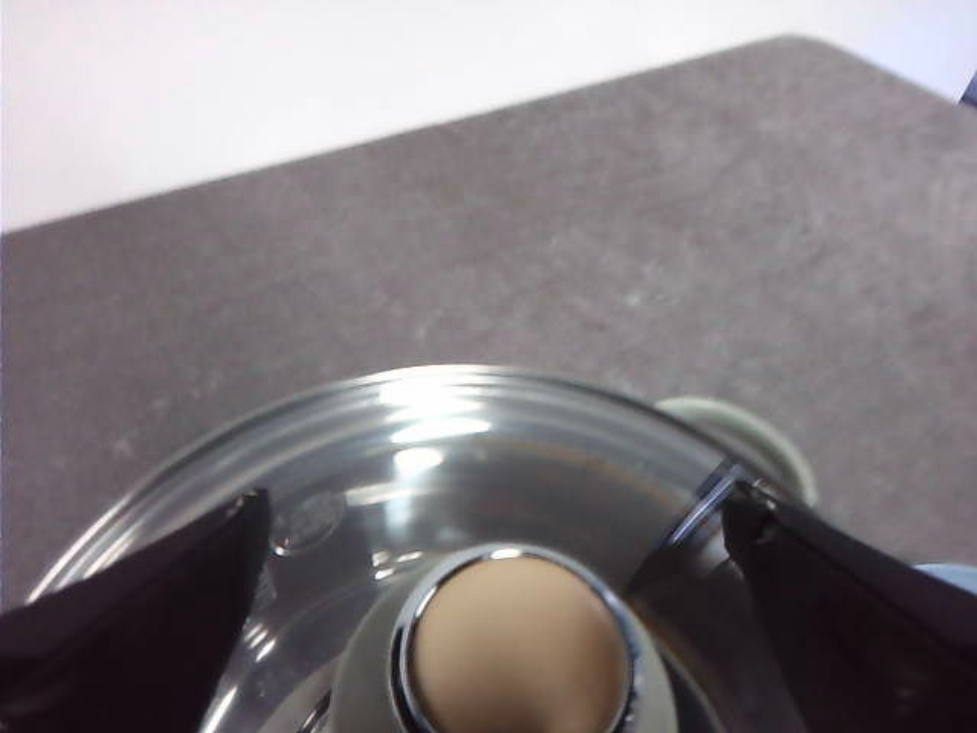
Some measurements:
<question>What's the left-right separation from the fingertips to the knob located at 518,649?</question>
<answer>Maybe 0.4 centimeters right.</answer>
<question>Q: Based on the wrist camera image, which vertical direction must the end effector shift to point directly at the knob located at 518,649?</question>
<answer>I'd say down.</answer>
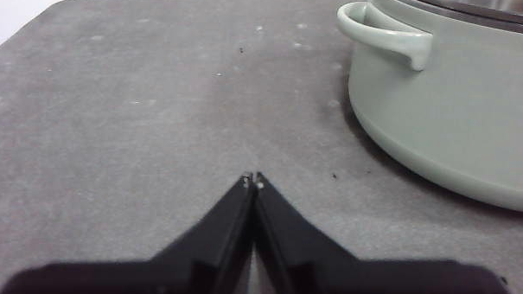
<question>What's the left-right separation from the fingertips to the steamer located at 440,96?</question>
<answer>Maybe 11.7 centimeters right.</answer>
